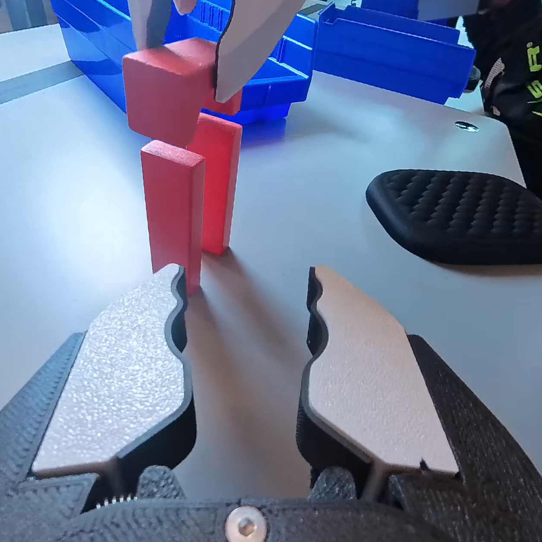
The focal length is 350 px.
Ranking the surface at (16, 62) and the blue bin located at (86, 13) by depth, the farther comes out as the surface at (16, 62).
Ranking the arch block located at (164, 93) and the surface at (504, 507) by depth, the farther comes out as the arch block located at (164, 93).
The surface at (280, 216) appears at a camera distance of 30.7 cm.
